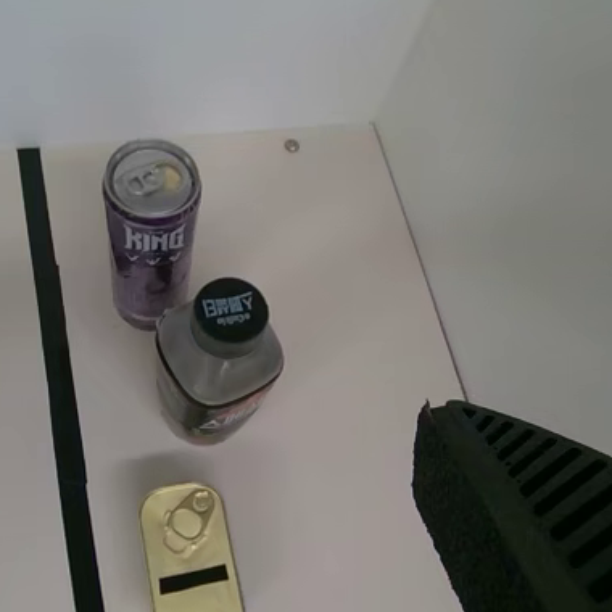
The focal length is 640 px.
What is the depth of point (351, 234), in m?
0.55
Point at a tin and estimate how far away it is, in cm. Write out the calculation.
Position in the image: (190, 566)
Edges: (148, 574), (234, 560)
Size in the image = sqrt((234 - 148)^2 + (574 - 560)^2) = 87 px
Physical size ≈ 5.4 cm
Distance = focal length * physical size / size in the image = 640 * 5.4 / 87 = 39.7 cm
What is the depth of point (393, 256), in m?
0.55
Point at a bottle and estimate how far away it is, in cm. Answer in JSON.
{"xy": [219, 350], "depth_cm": 32.7}
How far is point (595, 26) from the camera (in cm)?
34.2
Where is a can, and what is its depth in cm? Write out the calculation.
Position in the image: (152, 179)
Edges: (110, 235), (194, 235)
Size in the image = 194 - 110 = 84 px
Physical size ≈ 5.0 cm
Distance = focal length * physical size / size in the image = 640 * 5.0 / 84 = 38.1 cm
